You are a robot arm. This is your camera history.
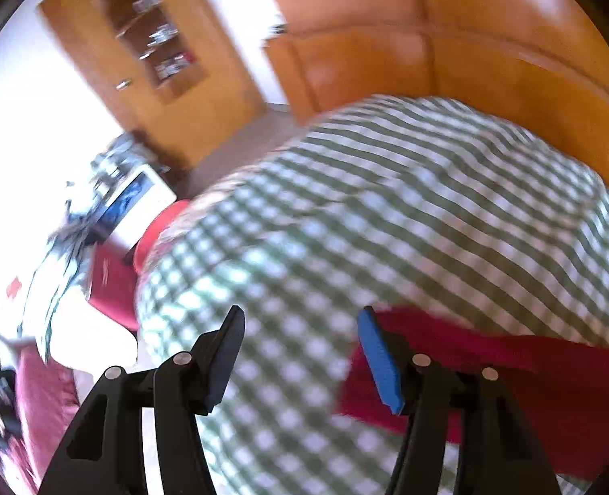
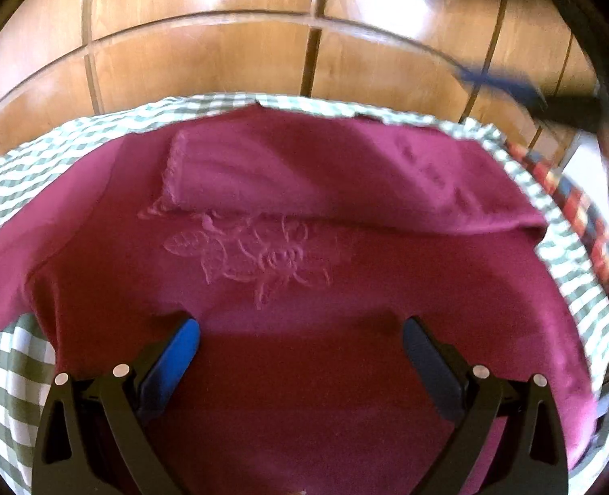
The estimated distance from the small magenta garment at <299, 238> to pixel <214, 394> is 0.089 metres.
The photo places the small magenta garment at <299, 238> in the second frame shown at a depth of 0.135 metres.
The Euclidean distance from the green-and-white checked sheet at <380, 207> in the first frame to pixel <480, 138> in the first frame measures 0.190 metres.
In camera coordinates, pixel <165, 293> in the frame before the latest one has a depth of 0.271 metres.
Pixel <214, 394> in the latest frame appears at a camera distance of 0.084 metres.
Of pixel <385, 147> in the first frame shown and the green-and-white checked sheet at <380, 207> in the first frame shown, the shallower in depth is the green-and-white checked sheet at <380, 207> in the first frame shown.
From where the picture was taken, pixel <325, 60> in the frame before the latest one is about 0.523 metres away.
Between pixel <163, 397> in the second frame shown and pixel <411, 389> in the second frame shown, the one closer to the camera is pixel <163, 397> in the second frame shown.
